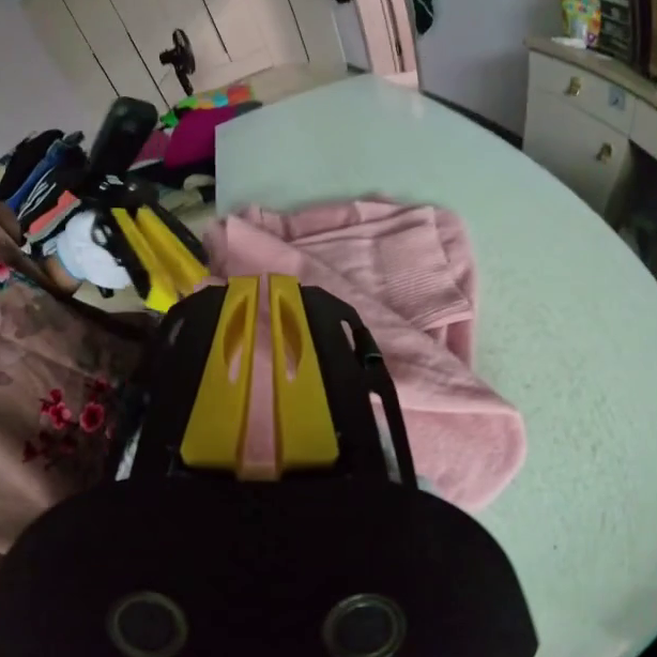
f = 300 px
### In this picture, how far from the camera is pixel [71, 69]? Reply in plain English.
That's 156.8cm.

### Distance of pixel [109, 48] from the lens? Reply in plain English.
162.6cm.

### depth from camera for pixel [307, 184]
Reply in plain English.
The depth is 43.4cm.

